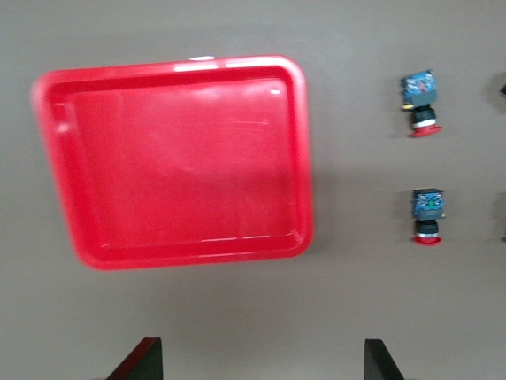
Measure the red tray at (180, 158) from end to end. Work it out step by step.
True span ≈ 33.4 cm
Endpoints: (54, 172), (309, 153)
Span in the image = √((309 − 54)² + (172 − 153)²) = 256 px
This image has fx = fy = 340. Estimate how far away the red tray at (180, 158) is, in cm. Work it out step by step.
Distance from the camera = focal length × true span ÷ span in the image = 340 × 33.4 ÷ 256 = 44.4 cm
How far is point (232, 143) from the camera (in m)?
0.465
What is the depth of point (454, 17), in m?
0.429
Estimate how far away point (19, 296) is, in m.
0.525
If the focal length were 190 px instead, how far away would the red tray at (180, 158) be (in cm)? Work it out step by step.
Distance from the camera = focal length × true span ÷ span in the image = 190 × 33.4 ÷ 256 = 24.8 cm
